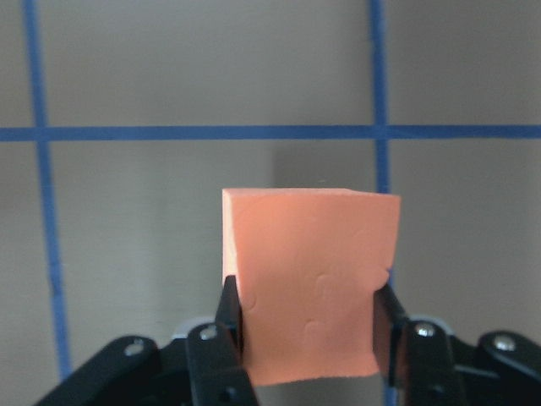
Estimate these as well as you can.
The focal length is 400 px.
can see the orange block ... yes
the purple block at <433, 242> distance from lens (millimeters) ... no purple block in this image
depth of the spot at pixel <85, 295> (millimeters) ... 295
